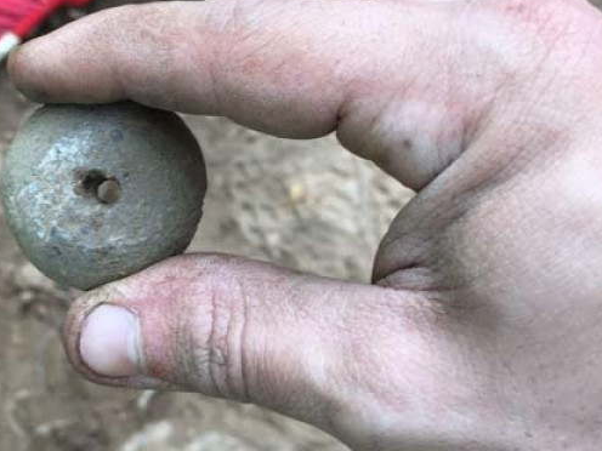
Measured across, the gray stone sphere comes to 35 mm.
